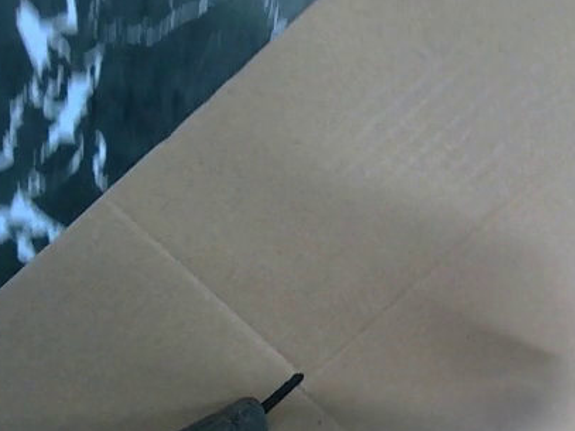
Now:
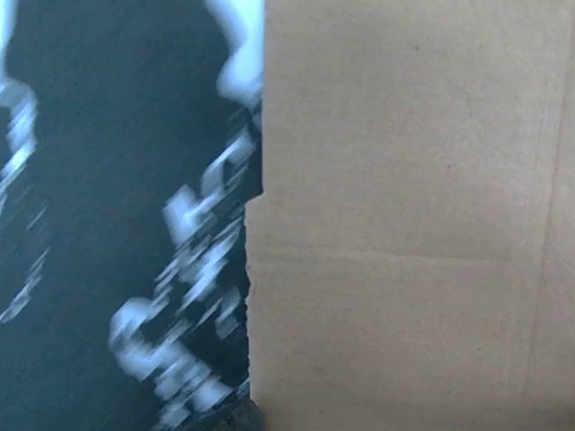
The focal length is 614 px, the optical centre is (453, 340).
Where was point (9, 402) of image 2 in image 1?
out of view
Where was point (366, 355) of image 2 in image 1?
[269, 205]
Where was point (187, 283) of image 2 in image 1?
[48, 121]
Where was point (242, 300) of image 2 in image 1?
[118, 143]
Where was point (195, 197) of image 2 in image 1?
[50, 12]
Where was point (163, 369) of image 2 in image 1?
[21, 231]
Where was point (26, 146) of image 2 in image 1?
out of view
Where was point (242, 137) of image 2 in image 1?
out of view
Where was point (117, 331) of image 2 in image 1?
out of view
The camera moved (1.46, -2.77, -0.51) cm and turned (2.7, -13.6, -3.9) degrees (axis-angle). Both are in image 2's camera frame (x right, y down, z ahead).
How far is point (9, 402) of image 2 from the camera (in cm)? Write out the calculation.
Match in image 1: out of view, so can't triangulate
Estimated depth ≈ 14.6 cm
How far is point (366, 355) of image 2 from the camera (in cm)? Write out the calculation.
Match in image 1: (269, 205)
Lens distortion: small
Corrected for the turn = (269, 205) rotated by (-2.7, 13.6, 3.9) degrees = (429, 233)
Disparity in y = 233 − 355 = -122 px
Pixels from centre = 233 − 340 = -107 px
Depth = (focal length × move down − pixels from centre × move ahead) ÷ disparity = (614 × (-2.77) − (-107) × (-0.51)) ÷ (-122) = (-1700.78 − 54.57) ÷ (-122) = -1755.35 ÷ (-122) = 14.4 cm
